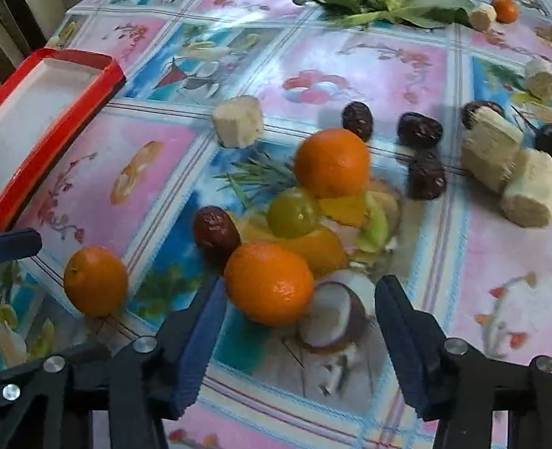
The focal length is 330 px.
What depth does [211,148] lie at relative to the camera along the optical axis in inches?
7.32

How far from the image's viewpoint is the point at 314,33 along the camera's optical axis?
23.5cm

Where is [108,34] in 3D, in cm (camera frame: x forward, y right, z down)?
(29.3, -19.8, -21.1)

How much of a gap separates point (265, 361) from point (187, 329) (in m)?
0.051

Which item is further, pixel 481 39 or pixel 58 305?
pixel 481 39

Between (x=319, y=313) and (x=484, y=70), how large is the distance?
0.207 metres

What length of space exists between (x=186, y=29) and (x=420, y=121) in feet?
0.836

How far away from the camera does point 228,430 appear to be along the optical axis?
11.1cm

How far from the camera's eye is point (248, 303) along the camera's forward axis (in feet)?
0.372

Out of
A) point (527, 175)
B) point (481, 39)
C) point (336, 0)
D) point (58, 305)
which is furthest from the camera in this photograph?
point (336, 0)

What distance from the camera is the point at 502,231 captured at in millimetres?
127

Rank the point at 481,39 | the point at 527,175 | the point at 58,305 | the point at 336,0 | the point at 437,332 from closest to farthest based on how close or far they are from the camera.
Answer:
the point at 437,332
the point at 527,175
the point at 58,305
the point at 481,39
the point at 336,0

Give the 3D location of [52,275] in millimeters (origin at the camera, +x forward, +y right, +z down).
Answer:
(164, -136, 33)

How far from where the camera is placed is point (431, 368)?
2.59 inches

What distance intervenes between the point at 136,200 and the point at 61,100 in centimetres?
18.5

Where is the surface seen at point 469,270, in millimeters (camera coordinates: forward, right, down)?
(123, 83, 21)

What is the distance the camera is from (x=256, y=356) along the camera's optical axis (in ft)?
0.409

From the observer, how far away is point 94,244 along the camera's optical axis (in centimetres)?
16.9

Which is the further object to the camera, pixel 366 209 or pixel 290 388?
pixel 366 209

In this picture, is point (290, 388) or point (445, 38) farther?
point (445, 38)

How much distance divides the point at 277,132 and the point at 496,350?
15.9 cm

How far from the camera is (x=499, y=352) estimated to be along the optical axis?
4.03 inches

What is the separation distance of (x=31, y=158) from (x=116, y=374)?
0.201m
